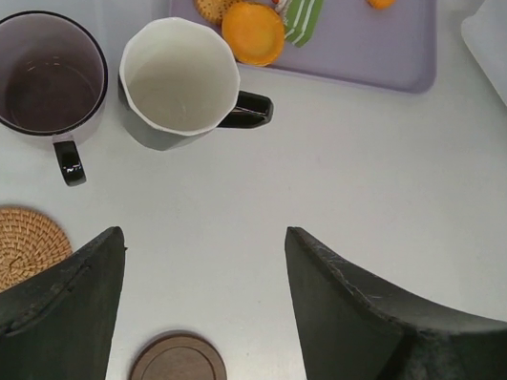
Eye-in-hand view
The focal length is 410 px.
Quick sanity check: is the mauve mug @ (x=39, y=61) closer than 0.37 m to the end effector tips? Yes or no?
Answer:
Yes
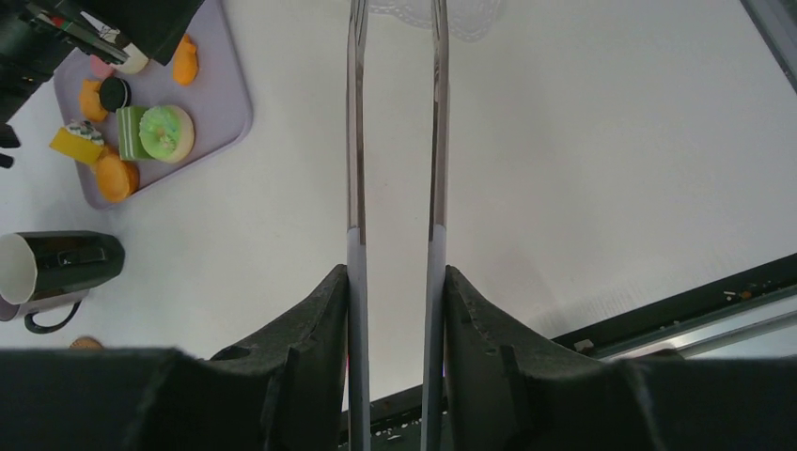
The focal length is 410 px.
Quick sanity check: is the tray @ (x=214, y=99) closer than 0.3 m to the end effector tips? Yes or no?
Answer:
No
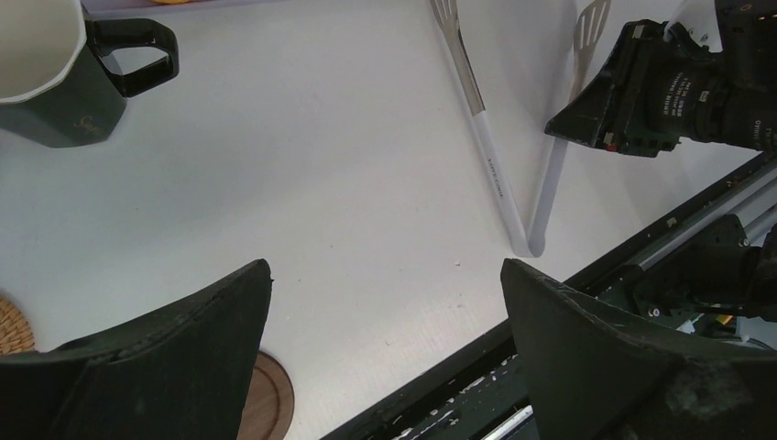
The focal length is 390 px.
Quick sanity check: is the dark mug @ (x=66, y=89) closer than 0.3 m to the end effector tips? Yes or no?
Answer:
Yes
